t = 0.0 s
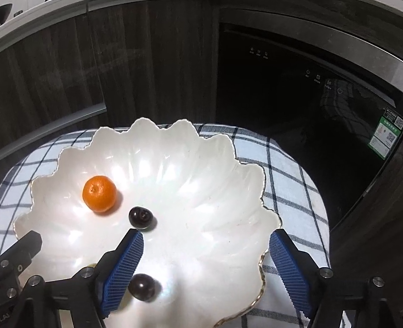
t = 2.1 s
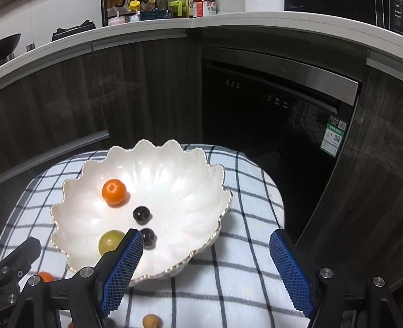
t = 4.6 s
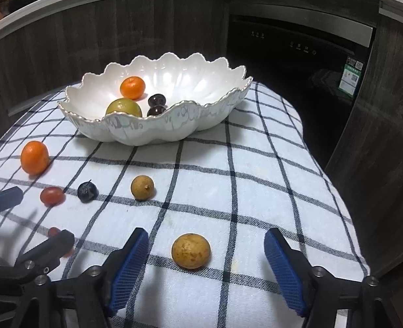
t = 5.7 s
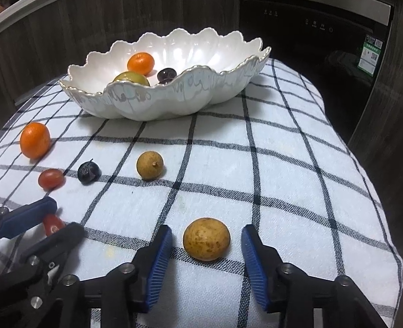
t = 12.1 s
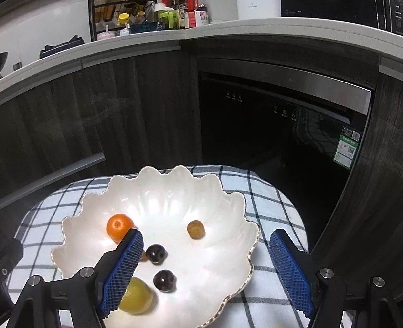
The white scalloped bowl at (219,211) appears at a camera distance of 30.2 centimetres.
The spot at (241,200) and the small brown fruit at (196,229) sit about 8.0 centimetres from each other.
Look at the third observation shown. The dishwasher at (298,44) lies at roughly 43.4 centimetres from the camera.
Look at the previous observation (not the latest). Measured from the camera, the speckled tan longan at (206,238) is 10.3 centimetres away.
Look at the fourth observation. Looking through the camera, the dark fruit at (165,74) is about 26.4 centimetres away.
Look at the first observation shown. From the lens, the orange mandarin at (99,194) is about 21.9 centimetres away.
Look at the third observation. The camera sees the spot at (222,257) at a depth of 14.1 centimetres.
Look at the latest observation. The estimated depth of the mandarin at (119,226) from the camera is 28.1 centimetres.
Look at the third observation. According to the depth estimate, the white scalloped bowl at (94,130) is 19.3 centimetres from the camera.
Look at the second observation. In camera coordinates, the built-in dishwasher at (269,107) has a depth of 51.7 centimetres.
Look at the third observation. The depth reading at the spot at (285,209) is 17.1 centimetres.
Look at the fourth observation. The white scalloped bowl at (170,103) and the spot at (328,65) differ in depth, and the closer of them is the white scalloped bowl at (170,103).
